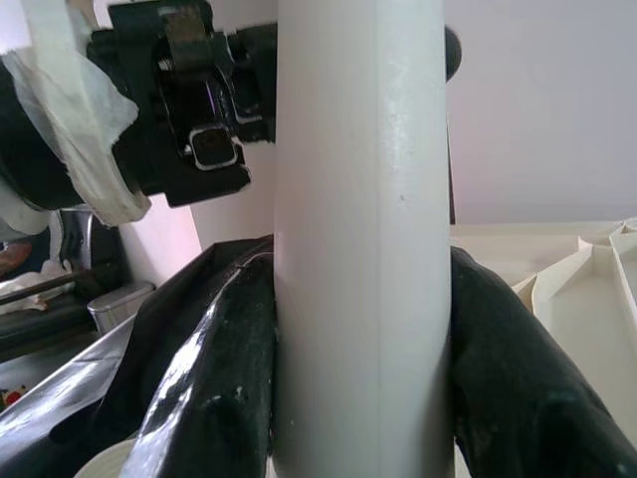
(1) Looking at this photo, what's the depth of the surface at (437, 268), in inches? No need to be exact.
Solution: about 3 inches
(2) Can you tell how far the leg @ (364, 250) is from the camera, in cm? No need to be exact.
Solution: about 6 centimeters
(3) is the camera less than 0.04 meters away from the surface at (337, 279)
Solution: no
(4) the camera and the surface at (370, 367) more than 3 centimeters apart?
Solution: yes
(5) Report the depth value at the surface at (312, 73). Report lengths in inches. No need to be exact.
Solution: about 3 inches
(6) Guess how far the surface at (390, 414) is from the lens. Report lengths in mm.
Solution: about 63 millimeters
